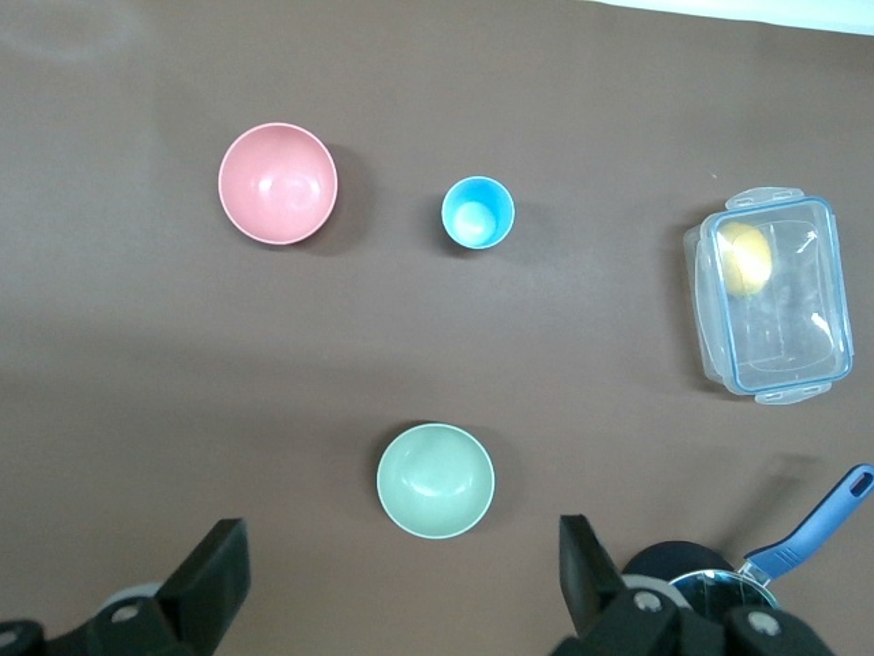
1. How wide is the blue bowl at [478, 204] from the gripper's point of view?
roughly 0.082 m
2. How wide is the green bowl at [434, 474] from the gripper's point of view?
roughly 0.138 m
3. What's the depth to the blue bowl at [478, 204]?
Around 0.628 m.
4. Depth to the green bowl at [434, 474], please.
Looks like 0.650 m.
